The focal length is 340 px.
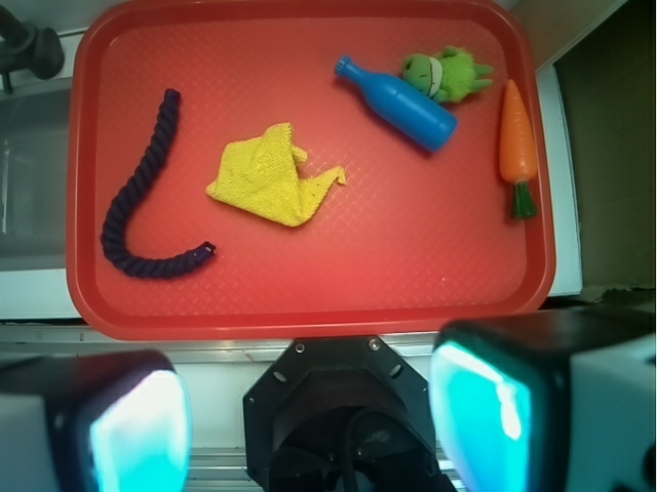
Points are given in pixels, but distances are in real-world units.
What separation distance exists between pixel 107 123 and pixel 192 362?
0.219 meters

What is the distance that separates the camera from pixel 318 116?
0.288 m

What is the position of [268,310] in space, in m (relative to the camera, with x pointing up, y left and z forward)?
(-0.049, 0.036, 0.280)

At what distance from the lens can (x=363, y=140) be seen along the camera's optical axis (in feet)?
0.945

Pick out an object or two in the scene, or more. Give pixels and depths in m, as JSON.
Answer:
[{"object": "cloth", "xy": [269, 176], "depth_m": 0.246}]

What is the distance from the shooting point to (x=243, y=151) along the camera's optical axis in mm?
253

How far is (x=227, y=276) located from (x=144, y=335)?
3.20 inches

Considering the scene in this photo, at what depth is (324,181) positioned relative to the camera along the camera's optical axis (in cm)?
27.1

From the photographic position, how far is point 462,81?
0.868 ft

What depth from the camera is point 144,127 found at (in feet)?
0.935

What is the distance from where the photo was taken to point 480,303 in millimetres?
284

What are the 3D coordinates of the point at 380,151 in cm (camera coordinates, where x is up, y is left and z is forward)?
(8.5, -5.8, 28.8)

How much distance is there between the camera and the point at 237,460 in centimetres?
27.3

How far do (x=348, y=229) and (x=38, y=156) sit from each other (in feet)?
0.948

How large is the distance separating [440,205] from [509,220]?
0.063 m
